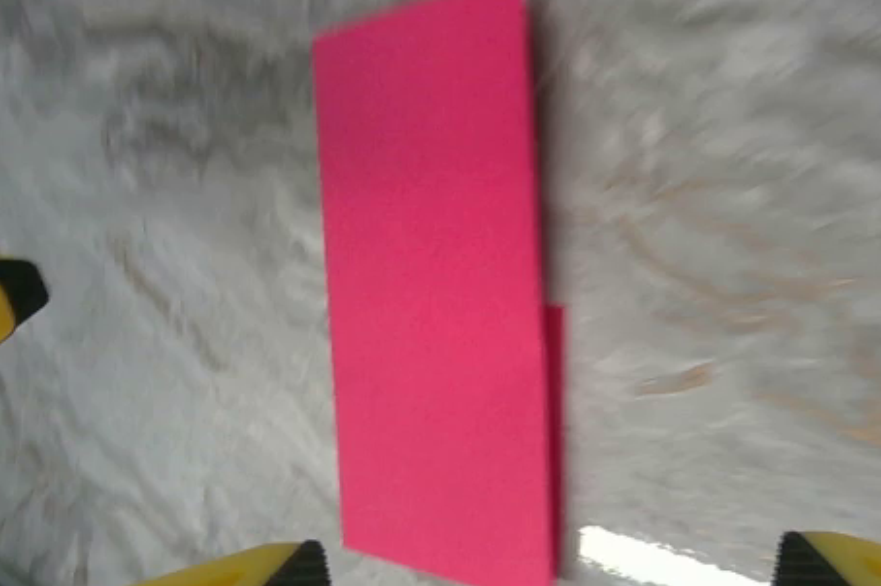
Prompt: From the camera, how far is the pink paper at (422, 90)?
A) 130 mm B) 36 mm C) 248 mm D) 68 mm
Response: C

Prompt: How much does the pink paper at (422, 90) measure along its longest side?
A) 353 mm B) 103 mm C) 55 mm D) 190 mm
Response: D

